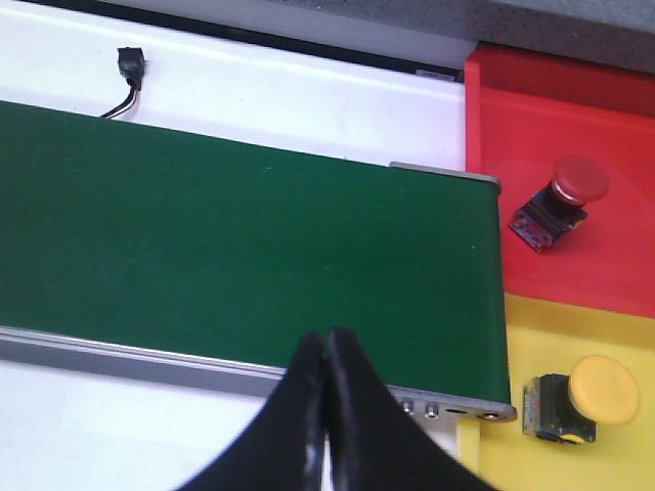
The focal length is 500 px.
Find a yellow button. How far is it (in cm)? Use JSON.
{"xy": [578, 399], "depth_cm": 27.4}
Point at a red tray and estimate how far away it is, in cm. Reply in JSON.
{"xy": [603, 113], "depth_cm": 49.2}
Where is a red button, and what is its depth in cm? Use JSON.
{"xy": [561, 201], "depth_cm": 35.7}
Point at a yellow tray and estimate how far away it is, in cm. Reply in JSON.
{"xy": [614, 339], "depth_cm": 36.6}
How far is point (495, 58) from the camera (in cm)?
46.6
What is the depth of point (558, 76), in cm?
47.2
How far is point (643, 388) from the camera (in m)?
0.357
